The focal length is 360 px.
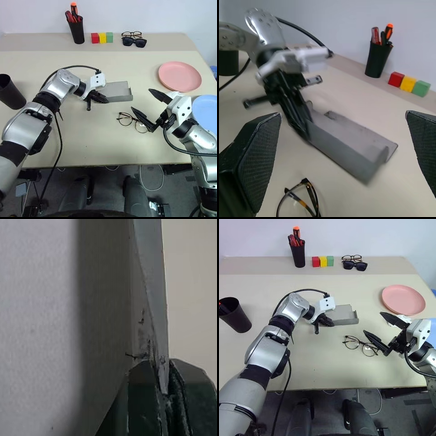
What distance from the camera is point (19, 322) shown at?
110mm

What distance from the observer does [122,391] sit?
7.2 centimetres

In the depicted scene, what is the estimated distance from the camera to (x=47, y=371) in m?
0.10

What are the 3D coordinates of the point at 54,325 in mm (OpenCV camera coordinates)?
(-16, 0, 109)

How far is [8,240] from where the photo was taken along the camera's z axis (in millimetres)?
123

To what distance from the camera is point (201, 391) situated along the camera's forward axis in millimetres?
70

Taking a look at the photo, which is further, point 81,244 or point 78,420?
point 81,244

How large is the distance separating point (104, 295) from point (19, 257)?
1.28 inches

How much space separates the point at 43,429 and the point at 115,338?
0.03 m

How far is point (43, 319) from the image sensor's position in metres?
0.11

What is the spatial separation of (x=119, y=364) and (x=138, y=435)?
1.69 inches

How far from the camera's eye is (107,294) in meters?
0.11

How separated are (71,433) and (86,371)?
18 mm

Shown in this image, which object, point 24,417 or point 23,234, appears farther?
point 23,234

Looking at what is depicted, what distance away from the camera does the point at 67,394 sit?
9.9 centimetres

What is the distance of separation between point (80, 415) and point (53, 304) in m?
0.04

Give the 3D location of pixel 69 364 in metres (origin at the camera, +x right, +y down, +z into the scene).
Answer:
(-0.011, 0.011, 0.104)

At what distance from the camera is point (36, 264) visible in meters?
0.12

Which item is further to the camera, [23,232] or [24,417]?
[23,232]

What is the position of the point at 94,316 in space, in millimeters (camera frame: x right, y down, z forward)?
(-4, -3, 110)
